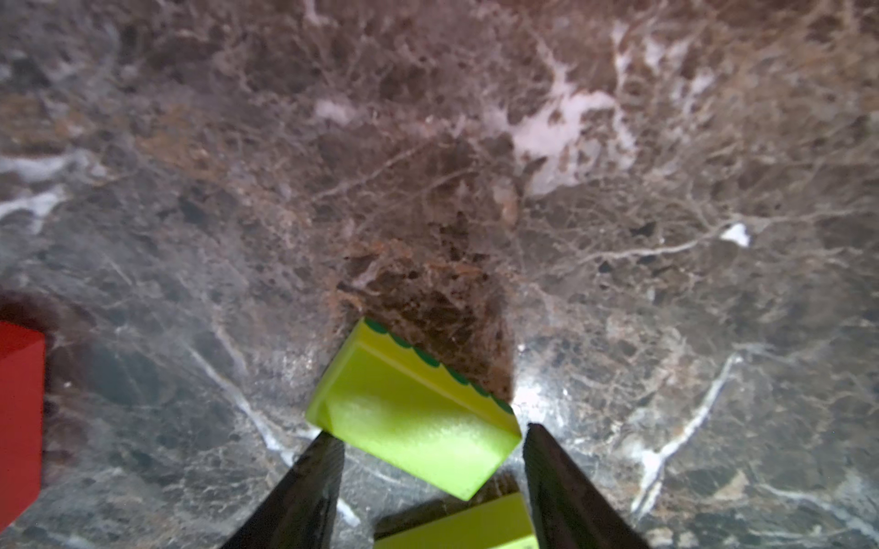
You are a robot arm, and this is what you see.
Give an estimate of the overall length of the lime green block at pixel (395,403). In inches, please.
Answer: 2.3
